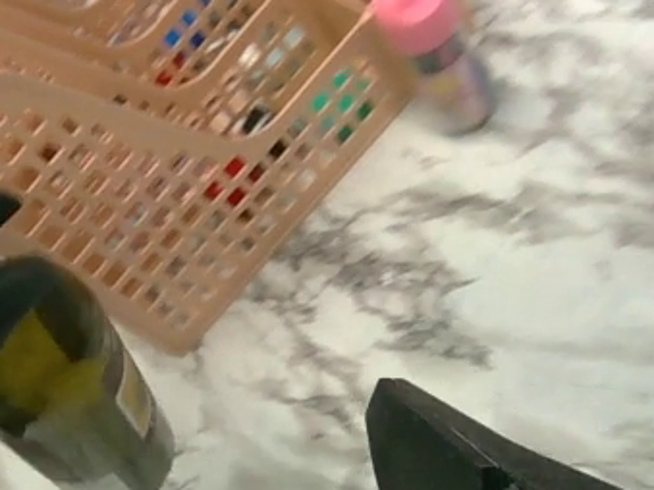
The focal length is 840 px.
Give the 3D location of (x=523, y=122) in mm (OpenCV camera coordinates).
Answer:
(122, -78, 579)

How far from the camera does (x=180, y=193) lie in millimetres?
537

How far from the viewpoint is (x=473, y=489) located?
0.348 ft

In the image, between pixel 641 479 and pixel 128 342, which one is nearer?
pixel 641 479

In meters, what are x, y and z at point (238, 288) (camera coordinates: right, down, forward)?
(-0.066, 0.032, 0.609)

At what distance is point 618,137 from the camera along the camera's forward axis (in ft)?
1.798

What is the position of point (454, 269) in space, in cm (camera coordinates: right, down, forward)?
(7.7, 1.6, 55.4)

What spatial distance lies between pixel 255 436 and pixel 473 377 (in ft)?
0.481

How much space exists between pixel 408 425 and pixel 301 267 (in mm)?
469

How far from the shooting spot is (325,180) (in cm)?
61.4

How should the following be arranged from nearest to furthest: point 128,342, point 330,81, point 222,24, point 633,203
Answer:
point 633,203 < point 330,81 < point 128,342 < point 222,24

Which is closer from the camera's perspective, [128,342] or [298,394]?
[298,394]

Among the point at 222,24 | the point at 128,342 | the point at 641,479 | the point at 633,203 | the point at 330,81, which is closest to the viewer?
the point at 641,479

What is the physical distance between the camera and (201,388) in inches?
23.28

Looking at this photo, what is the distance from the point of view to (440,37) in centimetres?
50.9

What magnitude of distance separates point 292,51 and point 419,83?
0.127 m

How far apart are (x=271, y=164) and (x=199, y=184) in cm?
5.8

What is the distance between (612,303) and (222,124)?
0.956 feet

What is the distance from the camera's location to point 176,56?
0.688 metres

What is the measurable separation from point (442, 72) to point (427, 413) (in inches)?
16.95

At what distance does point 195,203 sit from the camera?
1.798 ft

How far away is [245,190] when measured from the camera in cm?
56.9

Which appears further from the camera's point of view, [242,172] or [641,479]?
[242,172]
